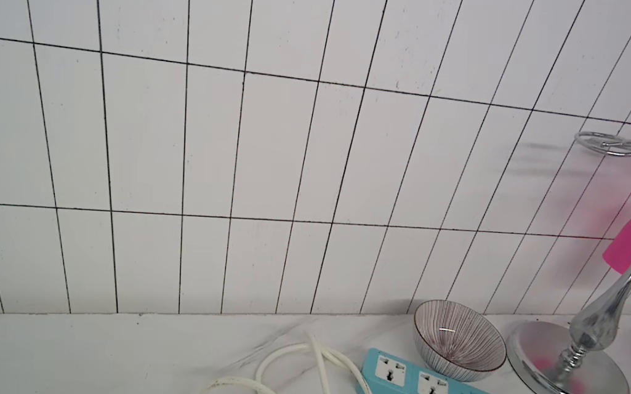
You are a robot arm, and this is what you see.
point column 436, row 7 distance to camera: 43.7 centimeters.
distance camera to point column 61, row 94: 37.2 centimeters.
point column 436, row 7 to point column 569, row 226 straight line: 37.5 centimeters.
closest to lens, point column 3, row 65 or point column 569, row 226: Point column 3, row 65.
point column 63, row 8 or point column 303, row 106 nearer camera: Point column 63, row 8.
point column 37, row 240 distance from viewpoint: 42.5 centimeters.
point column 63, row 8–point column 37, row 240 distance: 23.0 centimeters.
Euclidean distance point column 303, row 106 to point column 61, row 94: 23.5 centimeters.
